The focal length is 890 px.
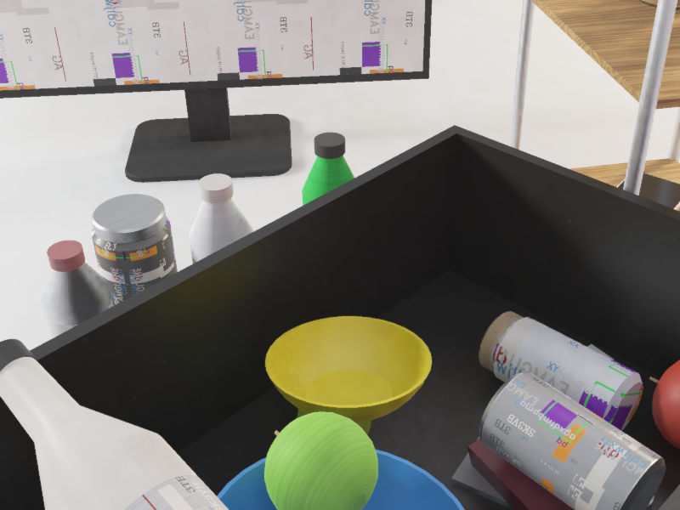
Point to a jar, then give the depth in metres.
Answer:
(561,366), 0.763 metres

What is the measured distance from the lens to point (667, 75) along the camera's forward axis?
0.814 m

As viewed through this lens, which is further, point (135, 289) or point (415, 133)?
point (415, 133)

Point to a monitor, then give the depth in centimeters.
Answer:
(207,66), 116.3 centimeters

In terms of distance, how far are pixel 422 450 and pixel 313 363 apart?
12.1 centimetres

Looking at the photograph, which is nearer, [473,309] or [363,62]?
[473,309]

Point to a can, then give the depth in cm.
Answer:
(569, 448), 63.0 cm

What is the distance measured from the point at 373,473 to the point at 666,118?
918 mm

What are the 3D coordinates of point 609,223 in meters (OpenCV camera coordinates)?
(0.243, -0.028, 0.805)

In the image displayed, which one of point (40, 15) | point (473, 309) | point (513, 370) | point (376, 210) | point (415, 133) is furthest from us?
point (415, 133)

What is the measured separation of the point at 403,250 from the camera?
90.5 centimetres

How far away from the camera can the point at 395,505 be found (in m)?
0.602

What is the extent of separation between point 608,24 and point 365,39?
0.340m

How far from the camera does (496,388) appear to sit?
2.722 feet

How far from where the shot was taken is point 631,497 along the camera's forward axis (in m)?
0.604

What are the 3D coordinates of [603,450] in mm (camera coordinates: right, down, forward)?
(183, 136, 622)

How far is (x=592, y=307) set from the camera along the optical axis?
86.1cm

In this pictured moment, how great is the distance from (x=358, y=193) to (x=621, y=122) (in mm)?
619

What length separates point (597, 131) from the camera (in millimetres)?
1258

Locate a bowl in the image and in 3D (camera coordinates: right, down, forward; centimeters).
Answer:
(348, 366), at (0.8, 9.5, 76.1)

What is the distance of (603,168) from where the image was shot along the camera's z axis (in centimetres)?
115.3
